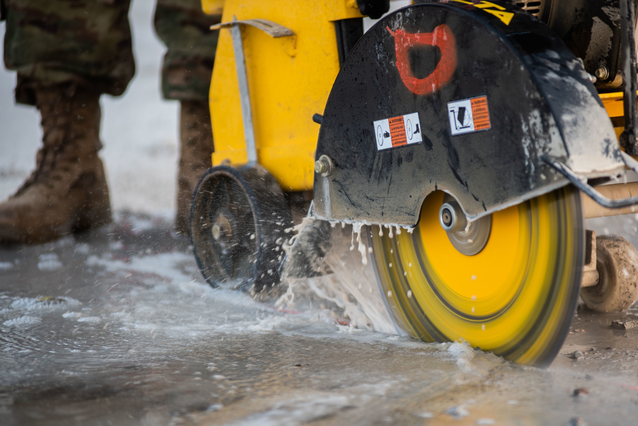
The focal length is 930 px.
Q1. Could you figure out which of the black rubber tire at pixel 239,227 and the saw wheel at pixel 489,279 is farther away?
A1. The black rubber tire

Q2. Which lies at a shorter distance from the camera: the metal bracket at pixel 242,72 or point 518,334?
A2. Point 518,334

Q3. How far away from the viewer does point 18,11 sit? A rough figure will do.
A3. 2.7m

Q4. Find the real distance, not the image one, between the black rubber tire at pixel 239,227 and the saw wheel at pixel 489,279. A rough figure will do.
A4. 0.6m

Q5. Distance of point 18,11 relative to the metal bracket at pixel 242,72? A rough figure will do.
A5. 1.2m

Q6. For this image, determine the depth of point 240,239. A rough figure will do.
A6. 1.9m

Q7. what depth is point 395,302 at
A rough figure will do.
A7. 1.6m

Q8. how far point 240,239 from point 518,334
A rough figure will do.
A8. 0.7m

